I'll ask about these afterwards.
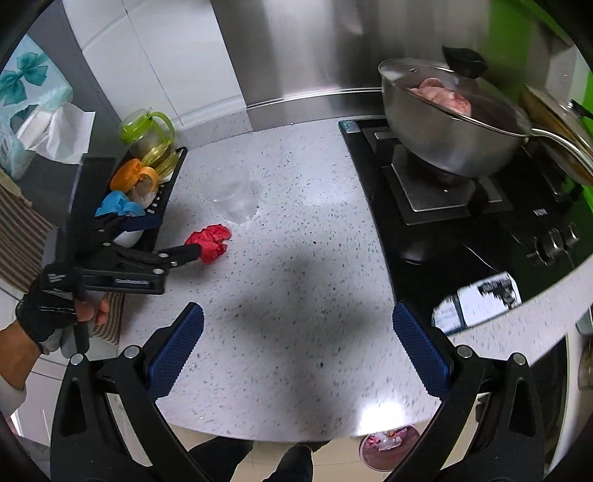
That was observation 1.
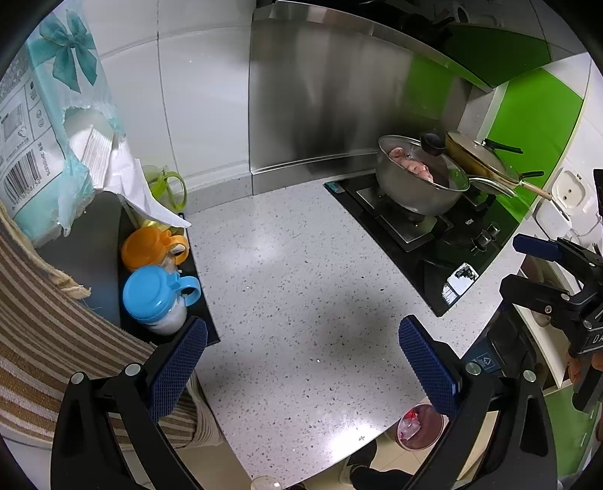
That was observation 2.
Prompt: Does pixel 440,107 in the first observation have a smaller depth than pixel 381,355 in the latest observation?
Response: yes

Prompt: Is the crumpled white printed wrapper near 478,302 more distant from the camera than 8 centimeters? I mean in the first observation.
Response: yes

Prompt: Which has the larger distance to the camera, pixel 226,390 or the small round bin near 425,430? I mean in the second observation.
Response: the small round bin near 425,430

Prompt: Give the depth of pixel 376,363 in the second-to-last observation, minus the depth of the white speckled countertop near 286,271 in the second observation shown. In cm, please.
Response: -20.4 centimeters

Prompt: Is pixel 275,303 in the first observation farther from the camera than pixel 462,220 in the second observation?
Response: no

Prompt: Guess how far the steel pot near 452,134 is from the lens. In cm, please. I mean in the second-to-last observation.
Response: 17.4 centimeters

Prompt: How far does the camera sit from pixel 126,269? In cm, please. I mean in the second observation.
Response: 29.5 centimeters

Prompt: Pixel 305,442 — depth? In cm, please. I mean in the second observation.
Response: 23.0 centimeters

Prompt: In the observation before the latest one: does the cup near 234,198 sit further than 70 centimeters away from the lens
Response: no

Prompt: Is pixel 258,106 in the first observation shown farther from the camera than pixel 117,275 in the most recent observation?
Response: yes

